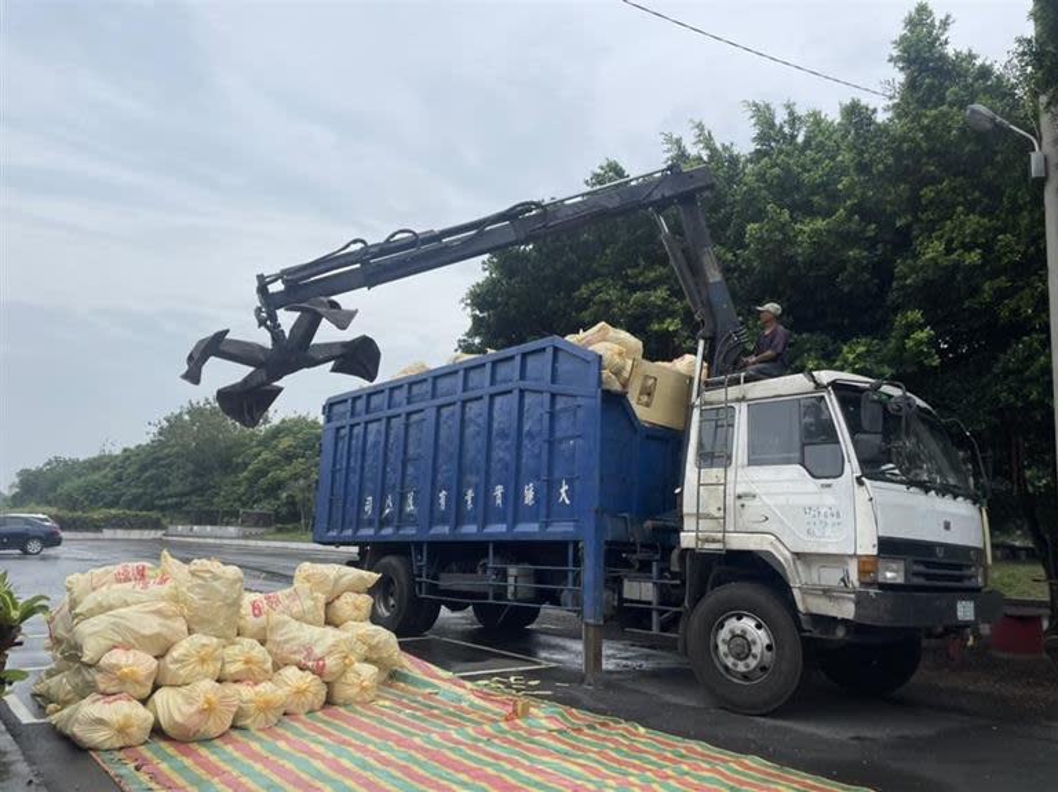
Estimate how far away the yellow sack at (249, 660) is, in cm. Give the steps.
Edge pixels: (220, 667), (273, 667)
True size ≈ 35.1 cm
Size in pixels = 273 - 220 = 53 px
Focal length ≈ 930 px
Distance = focal length × true size / size in pixels = 930 × 35.1 / 53 = 615.9 cm
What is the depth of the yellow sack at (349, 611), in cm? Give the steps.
Edge pixels: (325, 613), (373, 603)
True size ≈ 39.9 cm
Size in pixels = √((373 - 325)² + (613 - 603)²) = 49 px
Distance = focal length × true size / size in pixels = 930 × 39.9 / 49 = 757.3 cm
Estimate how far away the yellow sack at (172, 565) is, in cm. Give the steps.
Edge pixels: (159, 558), (186, 579)
True size ≈ 23.4 cm
Size in pixels = √((186 - 159)² + (579 - 558)²) = 34 px
Distance = focal length × true size / size in pixels = 930 × 23.4 / 34 = 640.1 cm
